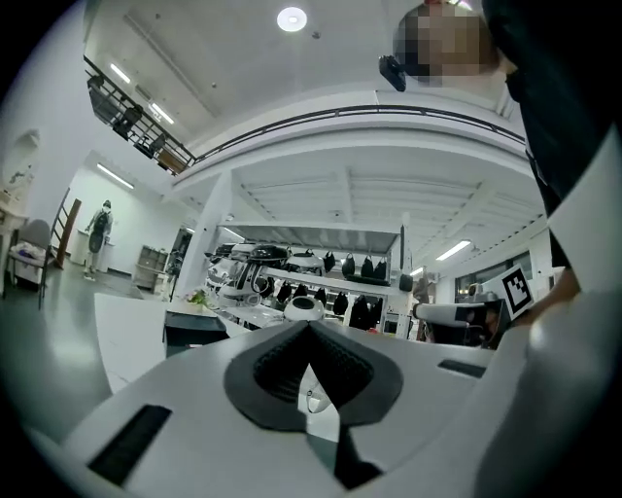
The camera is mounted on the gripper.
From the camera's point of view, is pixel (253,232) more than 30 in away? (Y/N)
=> Y
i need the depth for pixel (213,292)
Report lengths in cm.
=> 133.8 cm or so.
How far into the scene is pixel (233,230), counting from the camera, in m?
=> 1.699 m or so.
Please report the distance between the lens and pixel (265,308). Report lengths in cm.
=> Roughly 153.8 cm.
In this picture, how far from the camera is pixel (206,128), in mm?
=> Looks like 3891 mm.
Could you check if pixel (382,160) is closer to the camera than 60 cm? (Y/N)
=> N
